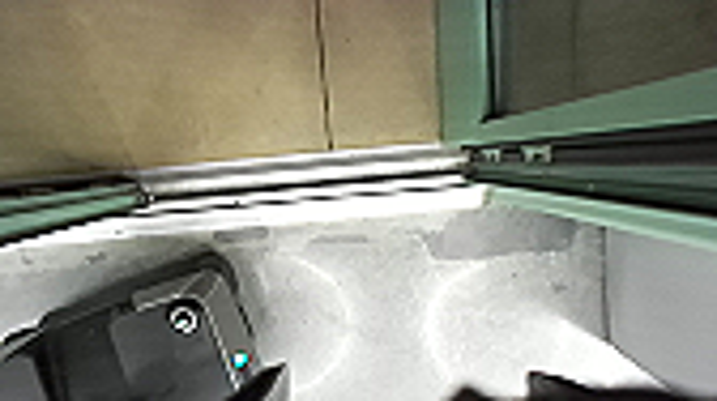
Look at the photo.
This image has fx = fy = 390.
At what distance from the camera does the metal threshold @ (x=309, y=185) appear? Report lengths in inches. Its depth is about 42.5 inches.
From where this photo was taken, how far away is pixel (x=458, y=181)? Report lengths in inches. Close to 43.1 inches.
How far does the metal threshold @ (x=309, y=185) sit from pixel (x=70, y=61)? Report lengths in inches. Estimated: 26.9 inches.
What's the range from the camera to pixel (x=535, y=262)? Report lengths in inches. Around 45.8 inches.
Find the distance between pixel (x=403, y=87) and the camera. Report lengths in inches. Looks like 41.5 inches.
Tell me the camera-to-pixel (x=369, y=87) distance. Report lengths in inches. It's about 41.3 inches away.
